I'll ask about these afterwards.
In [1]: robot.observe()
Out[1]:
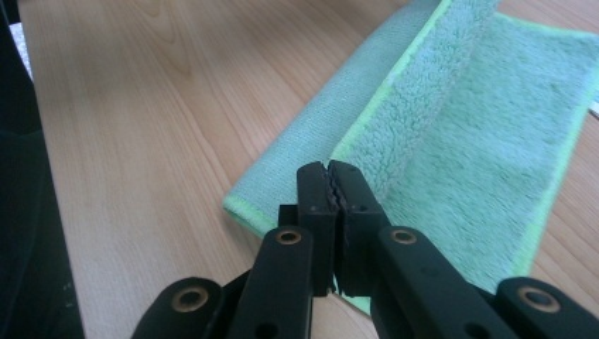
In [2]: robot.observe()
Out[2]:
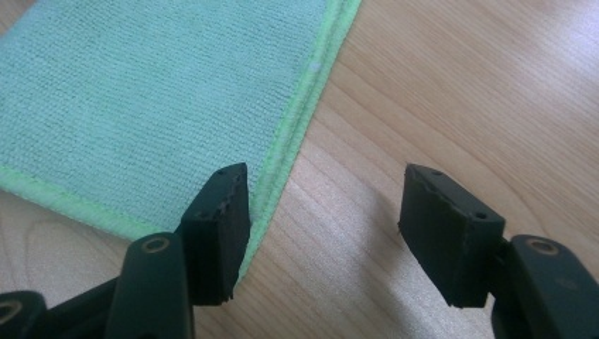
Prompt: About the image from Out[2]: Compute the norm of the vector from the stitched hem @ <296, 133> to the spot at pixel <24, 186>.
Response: 10 cm.

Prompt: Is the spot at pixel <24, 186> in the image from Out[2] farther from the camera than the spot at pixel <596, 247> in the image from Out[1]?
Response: No.

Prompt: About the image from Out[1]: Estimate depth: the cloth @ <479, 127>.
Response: 19 cm.

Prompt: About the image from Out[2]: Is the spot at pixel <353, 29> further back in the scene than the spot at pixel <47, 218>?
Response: Yes.

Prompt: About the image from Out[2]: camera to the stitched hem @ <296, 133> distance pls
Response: 13 cm.

